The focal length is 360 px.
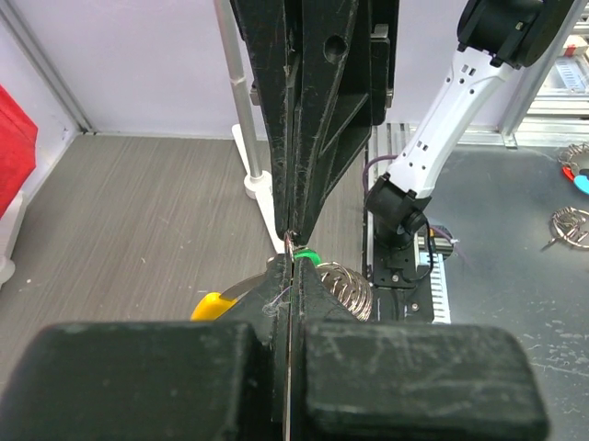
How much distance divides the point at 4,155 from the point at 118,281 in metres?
0.260

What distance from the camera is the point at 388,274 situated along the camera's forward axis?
0.594 metres

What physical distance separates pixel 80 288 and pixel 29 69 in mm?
503

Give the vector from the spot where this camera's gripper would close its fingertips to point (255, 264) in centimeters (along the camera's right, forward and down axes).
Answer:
(-6.7, 48.3, 5.7)

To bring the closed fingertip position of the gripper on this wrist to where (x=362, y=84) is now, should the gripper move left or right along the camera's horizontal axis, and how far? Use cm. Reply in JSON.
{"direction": "right", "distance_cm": 3.4}

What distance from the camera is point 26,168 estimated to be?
578 millimetres

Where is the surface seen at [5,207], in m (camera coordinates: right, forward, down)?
(-0.448, 0.552, -0.023)

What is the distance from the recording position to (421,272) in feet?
1.949

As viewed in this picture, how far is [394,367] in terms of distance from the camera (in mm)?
33

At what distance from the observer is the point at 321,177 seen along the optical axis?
0.523ft

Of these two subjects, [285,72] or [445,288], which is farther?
[445,288]

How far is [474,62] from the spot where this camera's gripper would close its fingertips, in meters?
0.403

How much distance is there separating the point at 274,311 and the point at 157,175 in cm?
76.0

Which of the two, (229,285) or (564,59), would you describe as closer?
(229,285)

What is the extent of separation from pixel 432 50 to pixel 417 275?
42.4cm

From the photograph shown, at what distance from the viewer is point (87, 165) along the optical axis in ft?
2.662

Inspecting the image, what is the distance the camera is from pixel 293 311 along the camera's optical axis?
8.8 cm

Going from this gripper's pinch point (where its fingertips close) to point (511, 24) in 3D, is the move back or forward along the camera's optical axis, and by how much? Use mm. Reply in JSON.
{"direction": "forward", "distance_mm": 238}

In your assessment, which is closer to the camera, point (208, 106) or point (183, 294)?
point (183, 294)

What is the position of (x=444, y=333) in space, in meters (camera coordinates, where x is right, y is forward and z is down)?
(0.015, 0.035, 0.011)

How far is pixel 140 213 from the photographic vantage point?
2.357ft

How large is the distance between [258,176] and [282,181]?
0.554m

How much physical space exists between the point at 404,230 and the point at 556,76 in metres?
0.689

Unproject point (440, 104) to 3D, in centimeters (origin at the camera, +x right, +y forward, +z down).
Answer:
(18.7, 45.9, -15.1)

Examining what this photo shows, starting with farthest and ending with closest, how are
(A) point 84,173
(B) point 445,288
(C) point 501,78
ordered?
(A) point 84,173, (B) point 445,288, (C) point 501,78

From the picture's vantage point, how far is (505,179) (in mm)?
702

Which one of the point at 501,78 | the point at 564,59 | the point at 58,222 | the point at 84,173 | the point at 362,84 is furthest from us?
the point at 564,59
